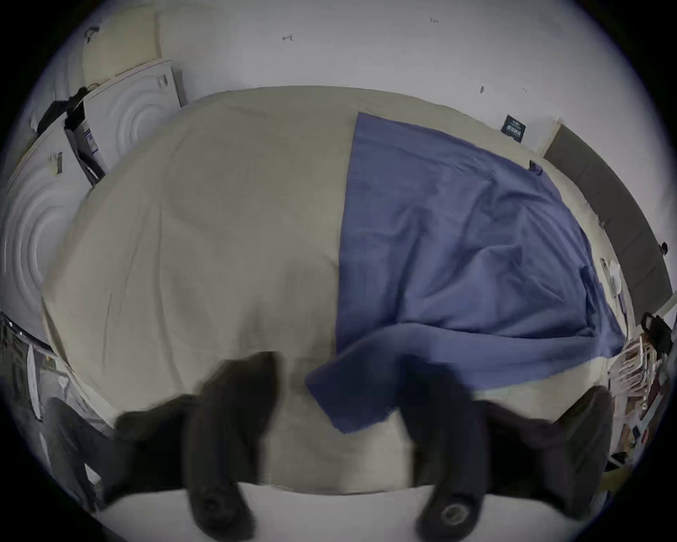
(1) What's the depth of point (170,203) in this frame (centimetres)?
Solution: I'd say 18.6 cm.
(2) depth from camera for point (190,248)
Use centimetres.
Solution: Its depth is about 15.6 cm.
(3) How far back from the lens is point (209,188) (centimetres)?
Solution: That's 19.9 cm.
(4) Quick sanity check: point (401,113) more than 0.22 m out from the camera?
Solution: Yes
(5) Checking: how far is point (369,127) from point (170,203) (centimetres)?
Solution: Roughly 32.2 cm.
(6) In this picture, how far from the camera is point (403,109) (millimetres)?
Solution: Point (403,109) sits about 433 mm away.
